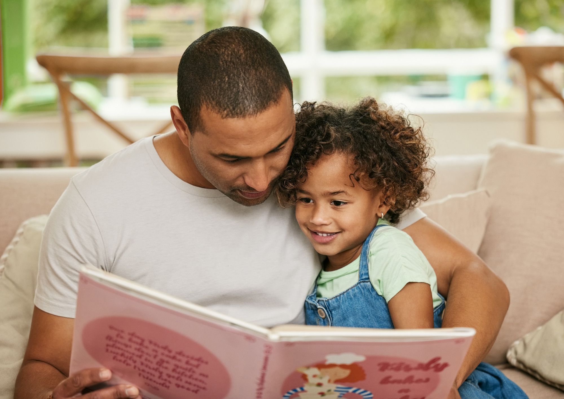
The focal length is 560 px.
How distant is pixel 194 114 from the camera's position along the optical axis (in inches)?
42.4

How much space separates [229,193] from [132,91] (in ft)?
9.61

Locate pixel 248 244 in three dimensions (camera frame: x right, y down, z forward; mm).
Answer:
(-74, 102, 1253)

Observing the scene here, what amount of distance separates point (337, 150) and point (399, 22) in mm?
2931

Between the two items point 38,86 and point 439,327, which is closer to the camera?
point 439,327

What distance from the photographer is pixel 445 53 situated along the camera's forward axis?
384cm

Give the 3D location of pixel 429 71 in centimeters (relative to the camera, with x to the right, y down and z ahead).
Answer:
(102, -88, 384)

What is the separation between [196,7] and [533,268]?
284 centimetres

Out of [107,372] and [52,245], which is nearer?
[107,372]

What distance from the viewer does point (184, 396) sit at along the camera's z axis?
95 centimetres

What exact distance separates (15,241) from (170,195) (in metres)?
0.57

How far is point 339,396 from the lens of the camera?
932 millimetres

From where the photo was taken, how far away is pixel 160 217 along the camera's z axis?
1.20 metres

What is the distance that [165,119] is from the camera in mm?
3256

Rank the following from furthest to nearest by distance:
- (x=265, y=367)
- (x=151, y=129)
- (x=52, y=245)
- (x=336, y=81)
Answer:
(x=336, y=81) → (x=151, y=129) → (x=52, y=245) → (x=265, y=367)

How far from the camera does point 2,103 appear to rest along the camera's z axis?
347 centimetres

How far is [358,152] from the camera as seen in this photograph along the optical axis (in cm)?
125

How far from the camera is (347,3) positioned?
3809 millimetres

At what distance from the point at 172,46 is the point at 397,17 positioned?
1.55 meters

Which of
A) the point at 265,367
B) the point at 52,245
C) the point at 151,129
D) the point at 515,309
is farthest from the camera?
the point at 151,129

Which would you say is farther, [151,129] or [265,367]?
[151,129]

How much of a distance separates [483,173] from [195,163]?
995 millimetres

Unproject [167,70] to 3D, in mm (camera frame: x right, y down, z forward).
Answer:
(-492, -554, 2385)
